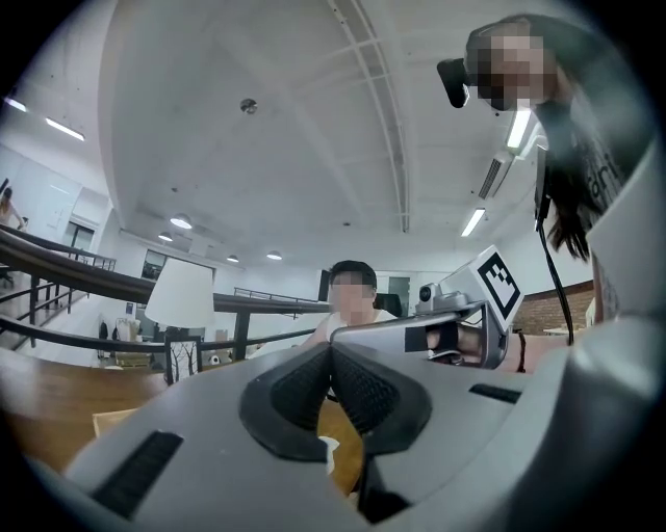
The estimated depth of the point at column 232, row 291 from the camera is 5.54 meters.
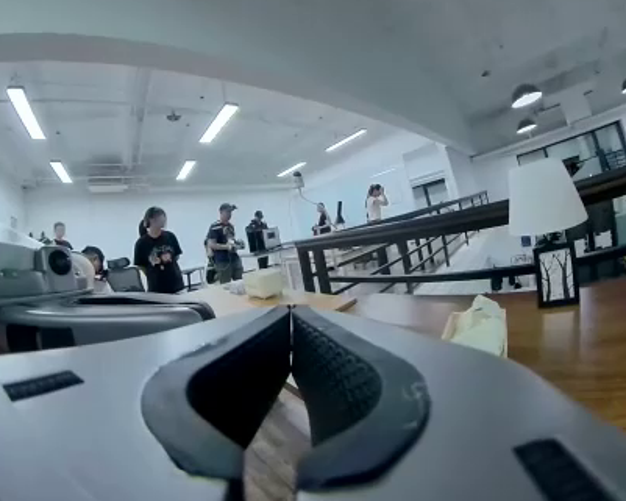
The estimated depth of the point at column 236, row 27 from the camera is 1.13 meters.
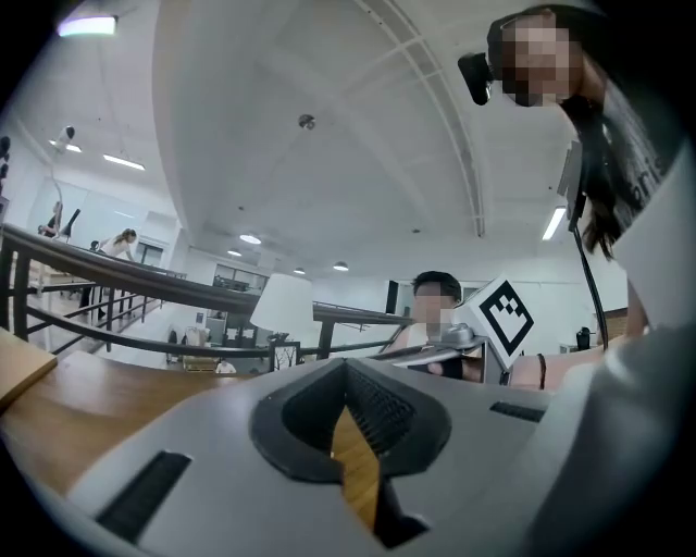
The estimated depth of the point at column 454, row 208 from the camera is 3.08 meters.
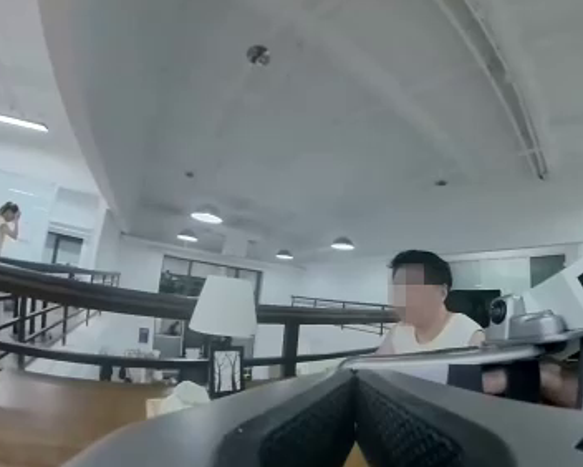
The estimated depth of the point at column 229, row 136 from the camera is 3.86 meters.
